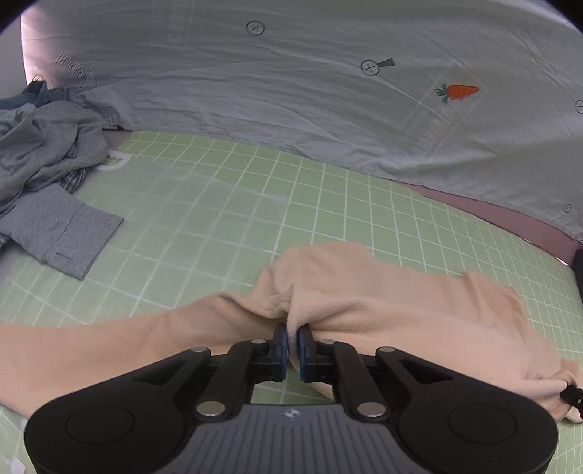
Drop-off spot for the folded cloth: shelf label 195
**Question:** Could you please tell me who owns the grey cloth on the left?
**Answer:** I'm sorry, but the photo doesn't show who owns the grey cloth.

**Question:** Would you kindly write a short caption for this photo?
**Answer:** A black gripper reaches over a rumpled beige cloth on a green gridded mat.

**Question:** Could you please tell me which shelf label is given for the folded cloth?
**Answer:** The shelf label given for the folded cloth is 195.

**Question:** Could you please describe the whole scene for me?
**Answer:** A crumpled beige cloth lies on a green mat marked with pale grid lines, with a black gripper in front of it. Grey fabric is bunched up on the left, and a pale sheet with a few small printed pictures, including an orange carrot, covers the background.

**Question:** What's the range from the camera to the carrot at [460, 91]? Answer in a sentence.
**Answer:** It's about 290 mm away.

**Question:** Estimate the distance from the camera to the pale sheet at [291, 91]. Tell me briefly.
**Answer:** 376 mm from the camera.

